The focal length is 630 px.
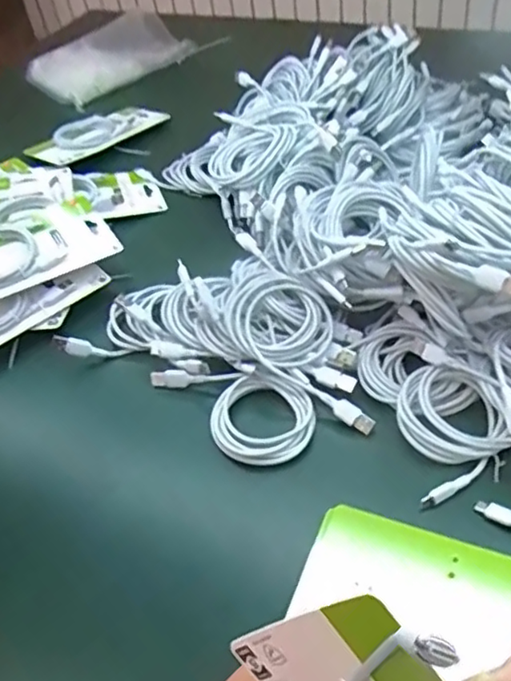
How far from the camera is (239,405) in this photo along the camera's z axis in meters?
0.53

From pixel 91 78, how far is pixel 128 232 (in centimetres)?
31.7

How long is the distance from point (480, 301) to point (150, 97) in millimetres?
625

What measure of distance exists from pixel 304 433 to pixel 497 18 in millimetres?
1171

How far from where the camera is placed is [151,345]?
0.54 metres

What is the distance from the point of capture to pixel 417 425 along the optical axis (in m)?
0.47

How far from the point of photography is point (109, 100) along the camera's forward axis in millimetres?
891

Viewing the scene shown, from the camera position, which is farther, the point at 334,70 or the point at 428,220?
the point at 334,70

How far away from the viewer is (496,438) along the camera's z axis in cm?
44.4

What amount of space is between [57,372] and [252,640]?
1.272 feet

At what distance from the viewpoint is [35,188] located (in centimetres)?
71.6

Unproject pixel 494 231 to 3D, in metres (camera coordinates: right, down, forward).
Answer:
(0.162, -0.074, 0.420)

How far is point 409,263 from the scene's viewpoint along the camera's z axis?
1.463ft

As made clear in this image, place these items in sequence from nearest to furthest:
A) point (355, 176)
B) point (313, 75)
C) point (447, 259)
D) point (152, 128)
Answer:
point (447, 259)
point (355, 176)
point (313, 75)
point (152, 128)

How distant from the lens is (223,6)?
4.696ft

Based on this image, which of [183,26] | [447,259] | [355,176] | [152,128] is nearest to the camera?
[447,259]

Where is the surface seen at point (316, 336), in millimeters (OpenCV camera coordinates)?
(50, -3, 514)

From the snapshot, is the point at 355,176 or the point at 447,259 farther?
the point at 355,176

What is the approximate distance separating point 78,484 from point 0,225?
0.29m

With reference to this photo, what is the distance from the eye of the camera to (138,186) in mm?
747

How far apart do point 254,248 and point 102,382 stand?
191 millimetres

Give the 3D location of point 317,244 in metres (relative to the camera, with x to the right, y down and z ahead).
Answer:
(0.050, -0.077, 0.507)

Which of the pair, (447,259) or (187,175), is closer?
(447,259)
